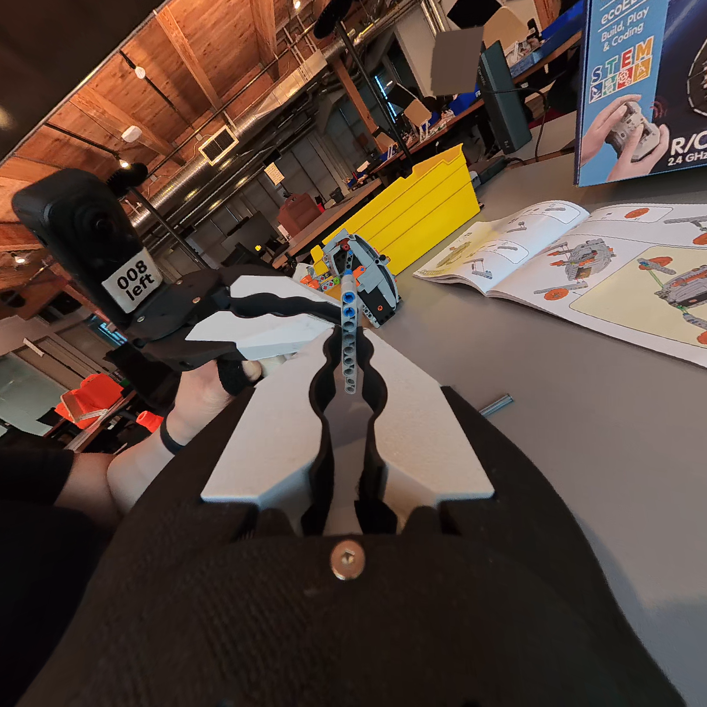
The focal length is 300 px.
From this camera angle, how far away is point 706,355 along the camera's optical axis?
0.141 meters

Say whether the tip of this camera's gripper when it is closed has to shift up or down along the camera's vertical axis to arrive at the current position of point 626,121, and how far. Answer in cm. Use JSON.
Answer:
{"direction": "up", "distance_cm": 17.5}

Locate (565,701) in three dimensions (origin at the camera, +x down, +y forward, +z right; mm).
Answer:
(43, 37, 26)

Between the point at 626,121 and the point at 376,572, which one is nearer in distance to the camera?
the point at 376,572

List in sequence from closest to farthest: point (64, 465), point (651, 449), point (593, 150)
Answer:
point (651, 449) → point (593, 150) → point (64, 465)

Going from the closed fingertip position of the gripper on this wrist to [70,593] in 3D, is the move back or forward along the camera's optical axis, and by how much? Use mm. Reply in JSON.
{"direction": "forward", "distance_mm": 56}

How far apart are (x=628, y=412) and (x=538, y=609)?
148 millimetres

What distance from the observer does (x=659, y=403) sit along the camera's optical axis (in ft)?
0.461

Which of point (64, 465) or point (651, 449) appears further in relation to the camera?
point (64, 465)

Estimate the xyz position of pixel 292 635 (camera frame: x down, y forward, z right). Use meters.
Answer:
(0.040, 0.042, -0.009)

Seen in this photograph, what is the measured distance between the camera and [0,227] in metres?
4.162

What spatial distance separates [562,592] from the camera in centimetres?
4.9

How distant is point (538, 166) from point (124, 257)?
0.573 m

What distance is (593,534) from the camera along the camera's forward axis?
0.399 ft

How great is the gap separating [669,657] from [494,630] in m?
0.105

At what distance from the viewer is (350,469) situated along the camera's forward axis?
235mm

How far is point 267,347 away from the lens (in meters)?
0.166

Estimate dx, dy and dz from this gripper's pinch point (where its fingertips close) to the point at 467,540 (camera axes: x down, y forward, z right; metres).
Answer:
(0.046, -0.101, 0.022)

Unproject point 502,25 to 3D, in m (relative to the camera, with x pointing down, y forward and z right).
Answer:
(-2.030, 1.834, 0.919)

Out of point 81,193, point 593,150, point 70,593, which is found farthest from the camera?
point 593,150

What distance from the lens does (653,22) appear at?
209 millimetres

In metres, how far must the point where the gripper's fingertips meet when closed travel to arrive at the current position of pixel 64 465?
0.352

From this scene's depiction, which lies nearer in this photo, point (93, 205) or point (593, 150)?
point (93, 205)

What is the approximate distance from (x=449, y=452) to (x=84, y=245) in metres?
0.214

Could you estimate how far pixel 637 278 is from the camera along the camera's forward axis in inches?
7.75

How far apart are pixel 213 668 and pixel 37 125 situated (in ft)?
11.503

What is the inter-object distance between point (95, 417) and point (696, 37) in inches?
131.27
